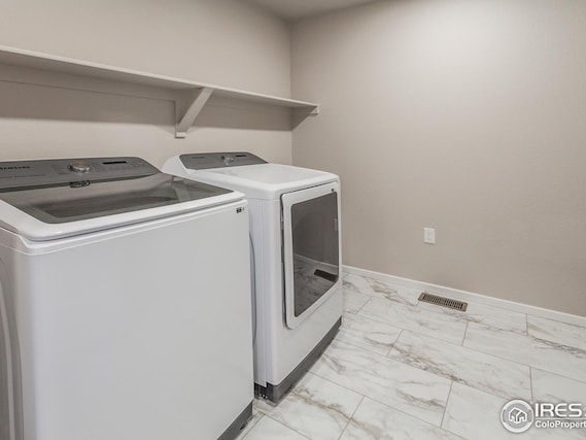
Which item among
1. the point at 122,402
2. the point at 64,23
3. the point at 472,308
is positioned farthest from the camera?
the point at 472,308

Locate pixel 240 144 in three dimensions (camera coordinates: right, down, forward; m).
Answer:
(-0.39, -0.56, 2.57)

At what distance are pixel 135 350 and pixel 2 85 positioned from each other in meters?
1.24

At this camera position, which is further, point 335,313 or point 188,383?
point 335,313

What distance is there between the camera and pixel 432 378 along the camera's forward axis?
67.0 inches

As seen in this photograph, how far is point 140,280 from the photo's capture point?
0.97 m

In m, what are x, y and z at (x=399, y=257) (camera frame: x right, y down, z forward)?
(0.85, 0.30, 2.75)

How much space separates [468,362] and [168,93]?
224 centimetres

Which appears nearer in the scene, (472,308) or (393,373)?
(393,373)

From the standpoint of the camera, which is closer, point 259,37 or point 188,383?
point 188,383

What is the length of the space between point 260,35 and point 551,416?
2.91 meters

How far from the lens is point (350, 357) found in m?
1.90

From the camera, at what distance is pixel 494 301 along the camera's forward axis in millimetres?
2385

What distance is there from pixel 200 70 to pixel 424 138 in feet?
5.30

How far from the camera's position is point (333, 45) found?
2.78 meters

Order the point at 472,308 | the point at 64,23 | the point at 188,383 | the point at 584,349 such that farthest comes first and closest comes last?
the point at 472,308, the point at 584,349, the point at 64,23, the point at 188,383

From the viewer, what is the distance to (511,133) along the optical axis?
2.17 metres

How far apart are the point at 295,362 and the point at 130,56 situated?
5.80 feet

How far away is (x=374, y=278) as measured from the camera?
2895 millimetres

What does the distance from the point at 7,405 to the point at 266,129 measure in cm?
235

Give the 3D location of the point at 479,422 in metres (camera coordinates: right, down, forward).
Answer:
(0.78, 0.85, 1.43)

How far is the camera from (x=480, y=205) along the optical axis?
92.5 inches

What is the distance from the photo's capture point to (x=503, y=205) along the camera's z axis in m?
2.27
